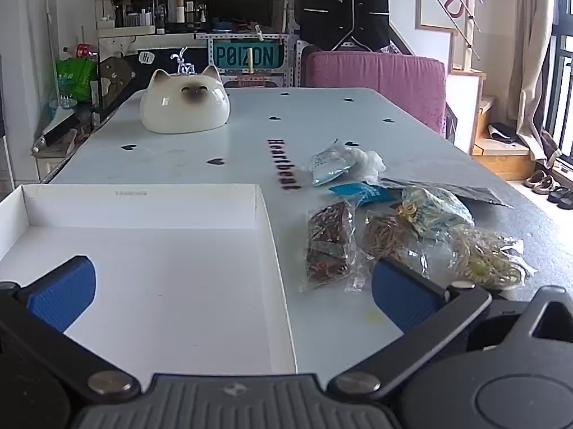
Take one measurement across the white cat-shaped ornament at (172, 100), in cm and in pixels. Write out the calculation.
True size ≈ 17.0 cm
Edge pixels: (140, 103), (228, 97)
Apparent size = √((228 - 140)² + (103 - 97)²) = 88 px
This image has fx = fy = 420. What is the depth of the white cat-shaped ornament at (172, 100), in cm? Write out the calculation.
Depth = focal length · true size / apparent size = 420 · 17.0 / 88 = 81.1 cm
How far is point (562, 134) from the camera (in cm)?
223.1
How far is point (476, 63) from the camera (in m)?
2.24
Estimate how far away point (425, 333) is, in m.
0.07
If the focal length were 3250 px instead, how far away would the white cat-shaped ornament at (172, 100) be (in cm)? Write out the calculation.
Depth = focal length · true size / apparent size = 3250 · 17.0 / 88 = 627.8 cm
